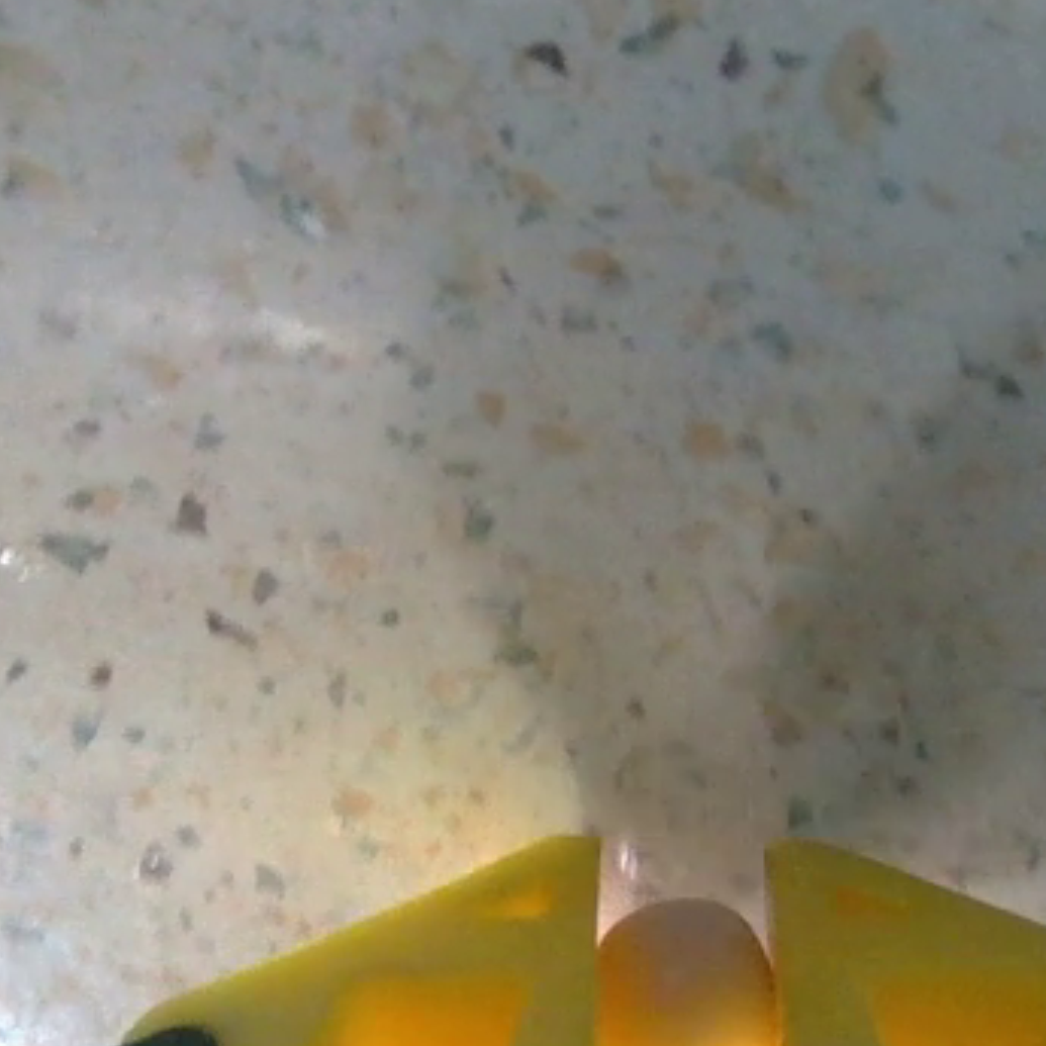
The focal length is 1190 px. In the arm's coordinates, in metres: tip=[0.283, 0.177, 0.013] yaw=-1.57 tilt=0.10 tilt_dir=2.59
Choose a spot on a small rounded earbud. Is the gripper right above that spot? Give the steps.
Small rounded earbud: pixel (686, 1020)
Going straight down, the gripper lands at: (689, 901)
Error right in the image ≈ 0.000 m
Error up in the image ≈ 0.002 m
Image right, in the arm's axes = (cos(yaw), sin(yaw)) = (cos(-1.57), sin(-1.57)) = (0.001, -1.000)
Image up, in the arm's axes = (-sin(yaw), cos(yaw)) = (1.000, 0.001)
Move = error right * image right + error up * image up = 0.000 * (0.001, -1.000) + 0.002 * (1.000, 0.001) = (0.002, 0.000) m
Goal = tip + move = (0.283, 0.177) + (0.002, 0.000) = (0.285, 0.177) m
Distance to move = sqrt(0.002^2 + 0.000^2) = 0.002 m
Lined up (within 0.02 m)? 0.002 < 0.02, so yes
